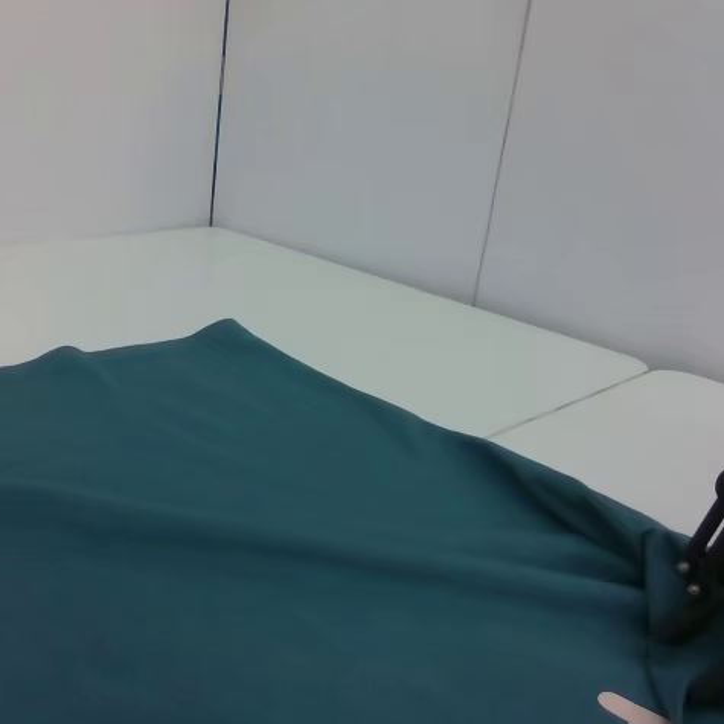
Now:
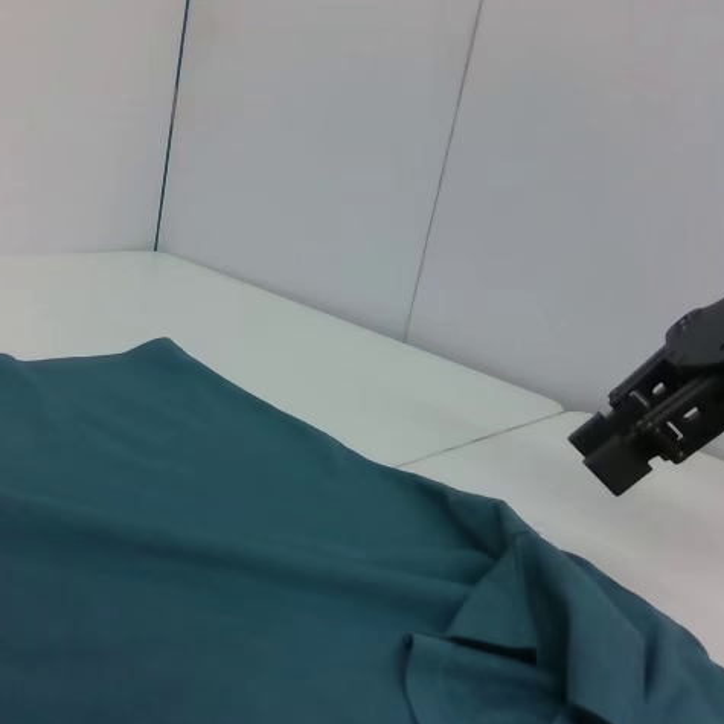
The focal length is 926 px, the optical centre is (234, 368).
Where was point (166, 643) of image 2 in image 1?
[259, 647]
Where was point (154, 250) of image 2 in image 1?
[209, 226]
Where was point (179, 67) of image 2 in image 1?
[224, 35]
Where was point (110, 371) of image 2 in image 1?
[176, 357]
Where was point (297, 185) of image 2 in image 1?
[354, 149]
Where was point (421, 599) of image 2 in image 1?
[519, 587]
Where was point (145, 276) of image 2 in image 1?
[203, 253]
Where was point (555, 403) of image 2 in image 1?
[639, 362]
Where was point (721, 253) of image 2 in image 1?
out of view
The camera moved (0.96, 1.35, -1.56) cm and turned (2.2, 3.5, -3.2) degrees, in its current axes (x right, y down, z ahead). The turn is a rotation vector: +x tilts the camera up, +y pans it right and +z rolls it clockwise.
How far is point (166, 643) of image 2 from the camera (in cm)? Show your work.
In image 1: (259, 647)
Lens distortion: small
Corrected for the turn = (259, 647) rotated by (-2.2, -3.5, 3.2) degrees = (186, 686)
Shift in y = 686 − 643 = 43 px
Pixels from centre = 686 − 368 = 318 px
Depth = (focal length × move down − pixels from centre × move ahead) / shift = (926 × 1.35 − 318 × (-1.56)) / 43 = (1250.1 − (-496.08)) / 43 = 1746.18 / 43 = 40.6 cm
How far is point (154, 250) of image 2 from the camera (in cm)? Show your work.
In image 1: (209, 226)
Lens distortion: small
Corrected for the turn = (209, 226) rotated by (-2.2, -3.5, 3.2) degrees = (160, 259)
Shift in y = 259 − 250 = 9 px, too small to triangulate
Depth ≈ 122.6 cm
